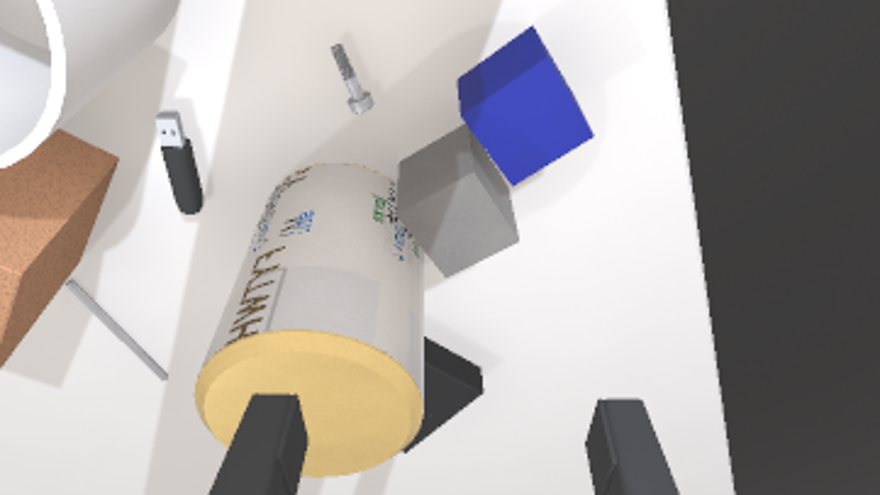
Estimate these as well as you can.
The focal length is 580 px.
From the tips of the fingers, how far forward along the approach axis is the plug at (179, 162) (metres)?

0.137

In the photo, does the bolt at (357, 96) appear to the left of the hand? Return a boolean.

True

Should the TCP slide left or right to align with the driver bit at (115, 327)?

left

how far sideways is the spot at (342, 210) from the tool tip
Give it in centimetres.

left by 4.1

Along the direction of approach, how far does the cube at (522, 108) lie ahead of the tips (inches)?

4.7

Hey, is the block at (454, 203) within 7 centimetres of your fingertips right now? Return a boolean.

False

